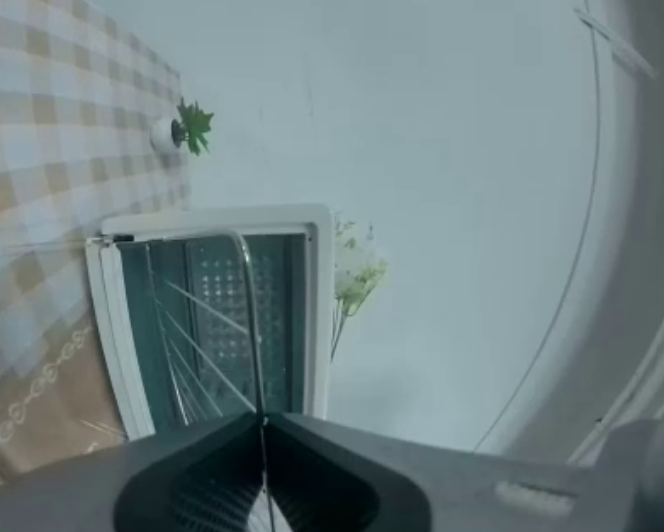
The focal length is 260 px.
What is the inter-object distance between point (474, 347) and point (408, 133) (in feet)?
2.53

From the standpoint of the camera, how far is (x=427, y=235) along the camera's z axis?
72.7 centimetres

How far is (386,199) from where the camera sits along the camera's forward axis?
669 mm

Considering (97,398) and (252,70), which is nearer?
(97,398)

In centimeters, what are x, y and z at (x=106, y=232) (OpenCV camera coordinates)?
(-23.4, -4.2, 20.3)

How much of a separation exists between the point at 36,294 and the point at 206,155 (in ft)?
1.66

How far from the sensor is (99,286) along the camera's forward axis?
7.55 inches

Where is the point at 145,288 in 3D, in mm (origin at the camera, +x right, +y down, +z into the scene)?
(-253, 28, 288)

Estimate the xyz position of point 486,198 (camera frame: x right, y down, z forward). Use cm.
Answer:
(45.0, -19.5, 72.6)

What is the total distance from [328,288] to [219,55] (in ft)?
1.97

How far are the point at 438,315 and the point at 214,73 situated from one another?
0.92 meters

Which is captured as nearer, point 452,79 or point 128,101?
point 128,101

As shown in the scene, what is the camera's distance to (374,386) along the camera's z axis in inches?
35.74

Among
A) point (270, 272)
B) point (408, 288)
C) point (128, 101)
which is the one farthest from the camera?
point (408, 288)

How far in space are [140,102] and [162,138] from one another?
7.0 cm

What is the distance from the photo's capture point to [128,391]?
0.707 feet

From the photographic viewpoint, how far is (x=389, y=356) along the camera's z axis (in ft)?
2.83

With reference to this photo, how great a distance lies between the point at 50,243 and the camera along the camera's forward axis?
143 millimetres

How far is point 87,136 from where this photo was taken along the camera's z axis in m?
0.19

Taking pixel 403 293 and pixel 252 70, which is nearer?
pixel 252 70

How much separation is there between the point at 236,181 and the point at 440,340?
817mm

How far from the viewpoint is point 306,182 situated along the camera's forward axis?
0.61 m

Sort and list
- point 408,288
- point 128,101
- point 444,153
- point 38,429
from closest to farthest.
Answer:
point 38,429 → point 128,101 → point 444,153 → point 408,288
